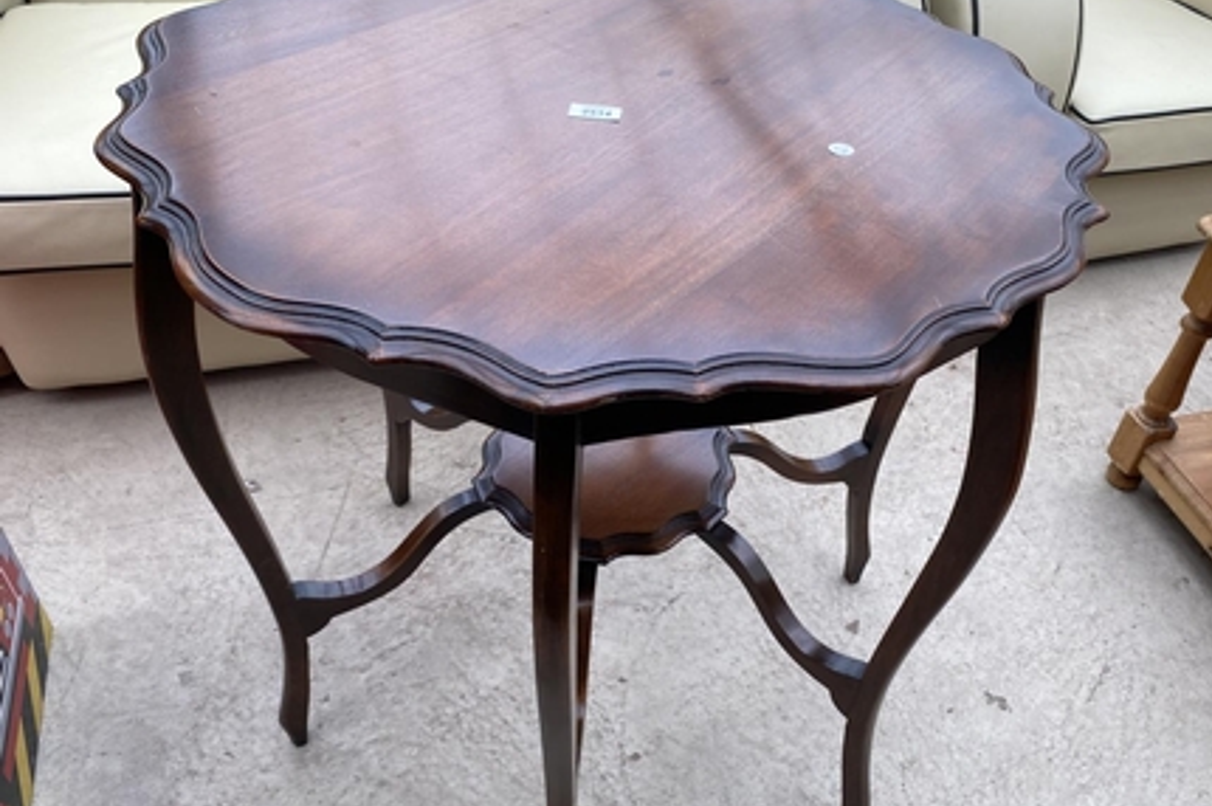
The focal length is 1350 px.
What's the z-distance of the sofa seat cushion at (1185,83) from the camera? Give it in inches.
88 inches
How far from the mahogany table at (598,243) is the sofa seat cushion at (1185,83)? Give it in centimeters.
140 centimeters
